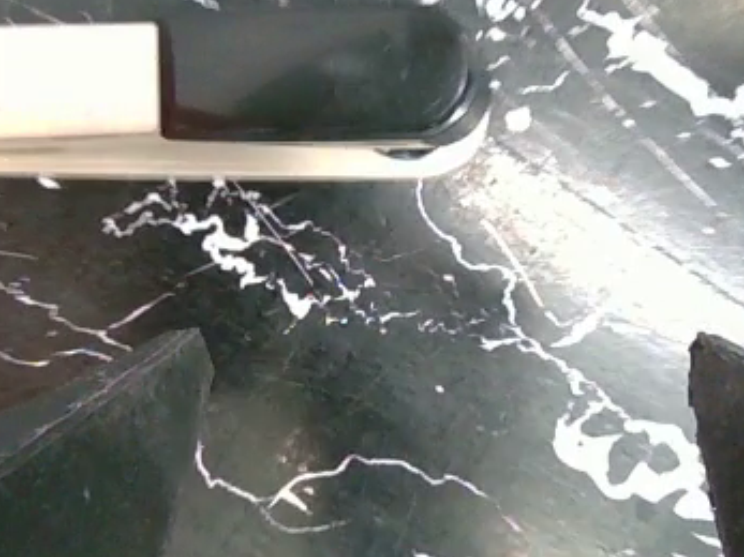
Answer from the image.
**What's the sideways correction so the jaws line up with the stapler near (258, 91)? [cm] No need to be exact. Reply in plain English.**
It comes to 4 centimetres to the left.

**Still short of the stapler near (258, 91) after the jaws advance 10 centimetres straight ahead? Return a boolean.**
false

